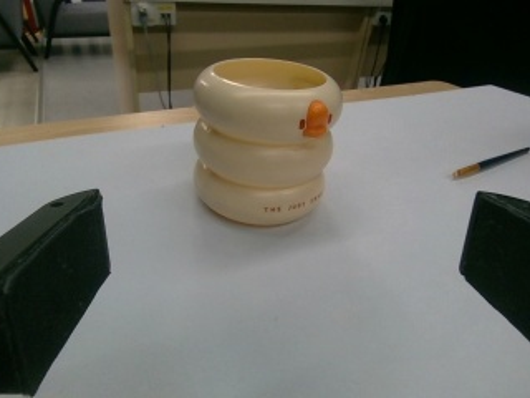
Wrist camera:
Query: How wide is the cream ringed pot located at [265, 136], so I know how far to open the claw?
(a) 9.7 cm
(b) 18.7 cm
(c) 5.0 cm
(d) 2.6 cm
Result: a
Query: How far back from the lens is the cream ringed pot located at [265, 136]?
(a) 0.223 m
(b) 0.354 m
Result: a
